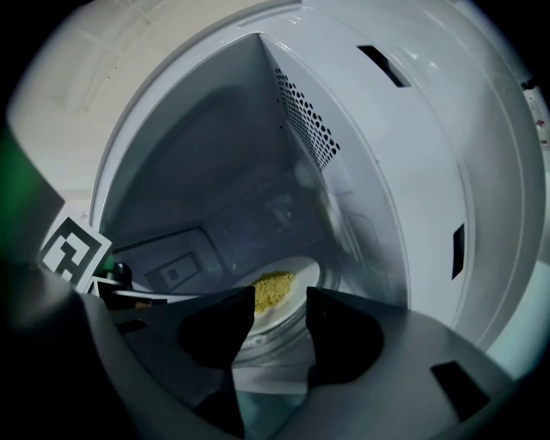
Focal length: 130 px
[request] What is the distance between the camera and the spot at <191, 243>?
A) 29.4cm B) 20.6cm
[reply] A)
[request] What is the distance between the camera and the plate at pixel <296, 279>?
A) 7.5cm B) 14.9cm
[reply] B)
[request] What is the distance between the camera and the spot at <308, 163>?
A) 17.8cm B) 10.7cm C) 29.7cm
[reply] B)
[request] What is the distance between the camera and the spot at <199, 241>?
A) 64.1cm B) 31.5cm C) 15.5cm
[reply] B)
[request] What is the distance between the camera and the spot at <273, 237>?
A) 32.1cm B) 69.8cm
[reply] A)
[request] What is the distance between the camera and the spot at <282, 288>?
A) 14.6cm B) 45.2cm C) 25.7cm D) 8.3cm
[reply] A)
